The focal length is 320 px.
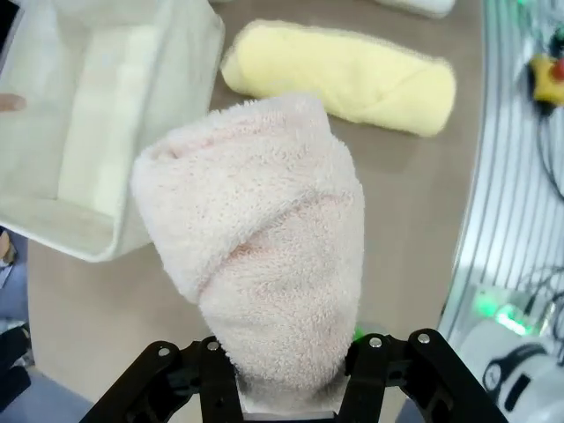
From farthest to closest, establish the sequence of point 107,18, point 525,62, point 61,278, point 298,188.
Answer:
point 525,62 > point 61,278 > point 107,18 > point 298,188

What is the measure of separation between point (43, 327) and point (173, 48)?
46.5cm

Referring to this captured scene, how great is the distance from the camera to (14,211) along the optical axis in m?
0.273

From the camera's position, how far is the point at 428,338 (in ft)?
0.343

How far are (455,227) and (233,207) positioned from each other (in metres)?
0.330

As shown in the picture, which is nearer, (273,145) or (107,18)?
(273,145)

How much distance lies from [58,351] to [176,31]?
0.491m

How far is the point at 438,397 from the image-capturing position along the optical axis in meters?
0.083

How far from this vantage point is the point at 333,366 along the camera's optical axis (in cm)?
10.8

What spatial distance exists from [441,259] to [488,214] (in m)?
0.217

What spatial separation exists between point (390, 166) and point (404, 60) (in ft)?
0.392

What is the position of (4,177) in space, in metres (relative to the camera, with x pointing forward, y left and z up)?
(0.279, 0.331, 0.047)

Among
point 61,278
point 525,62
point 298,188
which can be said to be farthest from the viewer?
point 525,62

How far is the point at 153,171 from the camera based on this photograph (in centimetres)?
9.3

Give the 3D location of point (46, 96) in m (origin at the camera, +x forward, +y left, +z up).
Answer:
(0.311, 0.300, 0.154)

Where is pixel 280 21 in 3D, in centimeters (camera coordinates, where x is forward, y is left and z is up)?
(33.5, 0.0, 23.4)

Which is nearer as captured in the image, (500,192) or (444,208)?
(444,208)

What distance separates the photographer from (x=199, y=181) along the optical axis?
0.091 metres

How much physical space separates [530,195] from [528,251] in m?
0.103

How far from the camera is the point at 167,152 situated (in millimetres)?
97

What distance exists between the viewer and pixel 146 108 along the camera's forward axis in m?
0.228

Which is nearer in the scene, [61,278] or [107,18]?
[107,18]

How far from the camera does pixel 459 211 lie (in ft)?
1.100
